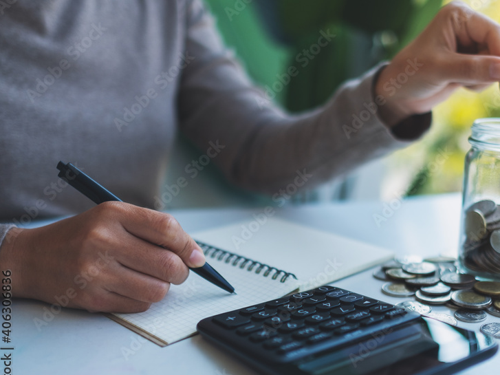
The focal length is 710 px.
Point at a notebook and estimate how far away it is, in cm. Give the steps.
Position in the image: (252, 273)
Endpoints: (115, 320), (390, 250)
Size in pixels = sqrt((390 - 115)^2 + (320 - 250)^2) = 284 px
Actual size ≈ 21.1 cm
Depth = focal length * actual size / size in pixels = 710 * 21.1 / 284 = 52.8 cm
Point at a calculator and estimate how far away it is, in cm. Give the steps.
Position in the image: (345, 345)
Endpoints: (199, 331), (494, 354)
Size in pixels = sqrt((494 - 199)^2 + (354 - 331)^2) = 296 px
Actual size ≈ 16.3 cm
Depth = focal length * actual size / size in pixels = 710 * 16.3 / 296 = 39.1 cm
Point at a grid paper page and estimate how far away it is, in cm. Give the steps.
Position in the image: (202, 302)
Endpoints: (128, 327), (290, 277)
Size in pixels = sqrt((290 - 128)^2 + (327 - 277)^2) = 170 px
Actual size ≈ 11.2 cm
Depth = focal length * actual size / size in pixels = 710 * 11.2 / 170 = 46.8 cm
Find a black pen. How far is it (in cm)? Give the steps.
Position in the image: (107, 195)
Endpoints: (58, 164), (234, 292)
Size in pixels = sqrt((234 - 58)^2 + (292 - 164)^2) = 218 px
Actual size ≈ 14.6 cm
Depth = focal length * actual size / size in pixels = 710 * 14.6 / 218 = 47.6 cm
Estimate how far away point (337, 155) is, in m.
0.700
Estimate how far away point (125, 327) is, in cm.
44.4
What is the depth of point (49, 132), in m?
0.644
